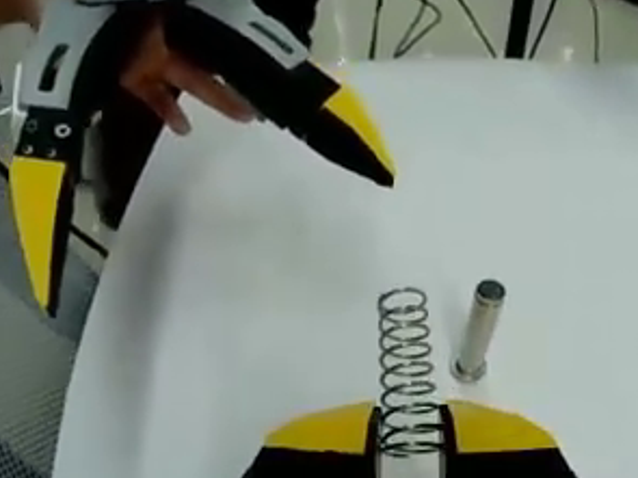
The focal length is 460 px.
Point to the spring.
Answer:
(407, 364)

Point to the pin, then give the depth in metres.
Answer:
(479, 327), 0.170 metres

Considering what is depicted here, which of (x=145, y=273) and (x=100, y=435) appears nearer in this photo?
(x=100, y=435)

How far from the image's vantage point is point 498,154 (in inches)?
12.58

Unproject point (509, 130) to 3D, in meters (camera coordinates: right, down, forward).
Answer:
(0.154, -0.088, 0.344)

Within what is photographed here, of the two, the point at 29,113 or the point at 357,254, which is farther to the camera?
the point at 357,254

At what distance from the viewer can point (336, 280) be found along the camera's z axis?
9.70 inches

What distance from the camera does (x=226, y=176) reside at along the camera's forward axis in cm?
32.5

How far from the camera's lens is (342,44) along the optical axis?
2.436 metres

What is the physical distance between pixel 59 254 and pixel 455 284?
18.8 centimetres

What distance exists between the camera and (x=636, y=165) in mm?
298

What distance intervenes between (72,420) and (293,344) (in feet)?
0.400

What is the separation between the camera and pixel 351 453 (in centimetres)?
8.7

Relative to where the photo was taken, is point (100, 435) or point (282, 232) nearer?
point (100, 435)

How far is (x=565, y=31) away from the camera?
102.53 inches

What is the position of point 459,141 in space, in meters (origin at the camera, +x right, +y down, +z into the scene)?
(0.108, -0.075, 0.336)

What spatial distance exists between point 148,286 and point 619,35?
3605 mm

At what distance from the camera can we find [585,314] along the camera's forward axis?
8.24 inches

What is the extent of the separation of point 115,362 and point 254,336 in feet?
0.251
